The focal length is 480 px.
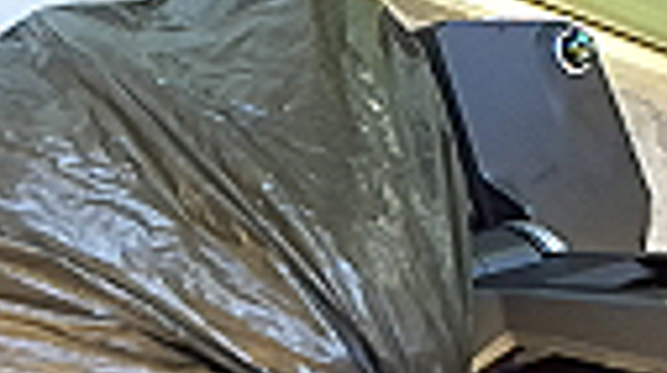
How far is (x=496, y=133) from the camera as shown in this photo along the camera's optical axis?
557mm

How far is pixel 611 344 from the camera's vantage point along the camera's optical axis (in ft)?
0.83

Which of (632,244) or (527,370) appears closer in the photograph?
(527,370)

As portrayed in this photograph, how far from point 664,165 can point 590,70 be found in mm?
650

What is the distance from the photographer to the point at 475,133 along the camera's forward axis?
548 mm

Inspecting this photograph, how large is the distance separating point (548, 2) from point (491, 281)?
862 millimetres

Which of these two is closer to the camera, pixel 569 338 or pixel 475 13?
pixel 569 338

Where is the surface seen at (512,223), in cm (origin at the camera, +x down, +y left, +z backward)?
(3.7, -17.6, -47.9)

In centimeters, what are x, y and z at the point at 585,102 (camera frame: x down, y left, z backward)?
(-10.3, -30.9, -60.9)

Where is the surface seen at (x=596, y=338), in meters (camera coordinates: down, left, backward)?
(0.082, -0.140, -0.259)

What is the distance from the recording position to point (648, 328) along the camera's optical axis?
23.8 centimetres

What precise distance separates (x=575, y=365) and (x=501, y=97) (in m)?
0.35

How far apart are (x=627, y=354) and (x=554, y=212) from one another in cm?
33.4

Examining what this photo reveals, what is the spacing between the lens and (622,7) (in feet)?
3.36

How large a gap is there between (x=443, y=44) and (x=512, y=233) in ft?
0.79

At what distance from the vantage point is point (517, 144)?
1.851 feet

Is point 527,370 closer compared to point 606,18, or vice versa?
point 527,370

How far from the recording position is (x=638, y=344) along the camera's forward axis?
9.53 inches

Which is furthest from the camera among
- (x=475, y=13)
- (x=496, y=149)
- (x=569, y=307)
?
(x=475, y=13)

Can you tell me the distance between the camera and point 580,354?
0.876 ft

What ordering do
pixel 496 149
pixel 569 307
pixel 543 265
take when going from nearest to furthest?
1. pixel 569 307
2. pixel 543 265
3. pixel 496 149

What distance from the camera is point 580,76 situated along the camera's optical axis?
61.5 cm

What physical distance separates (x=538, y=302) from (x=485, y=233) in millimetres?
181
